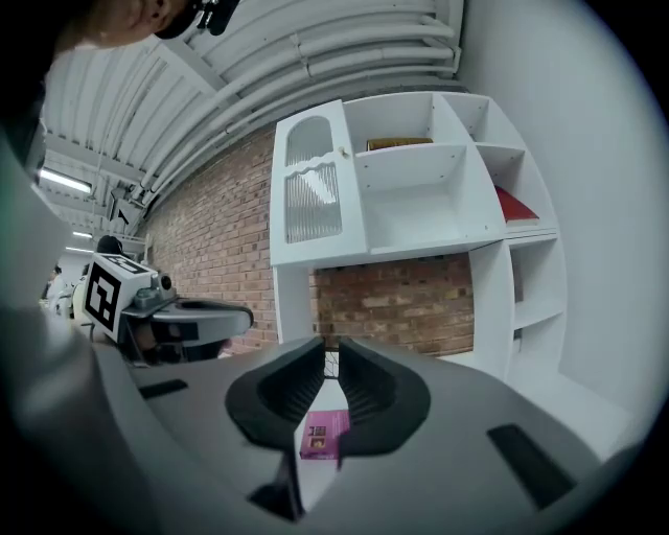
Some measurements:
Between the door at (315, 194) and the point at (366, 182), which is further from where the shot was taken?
The point at (366, 182).
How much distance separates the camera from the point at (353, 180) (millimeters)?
Approximately 422 mm.
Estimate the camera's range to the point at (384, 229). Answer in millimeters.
Approximately 643 mm.
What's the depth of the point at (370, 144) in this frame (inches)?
Approximately 16.7 in.
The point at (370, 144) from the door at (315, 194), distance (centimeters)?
Approximately 24.2 cm.
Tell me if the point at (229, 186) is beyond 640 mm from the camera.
Yes.
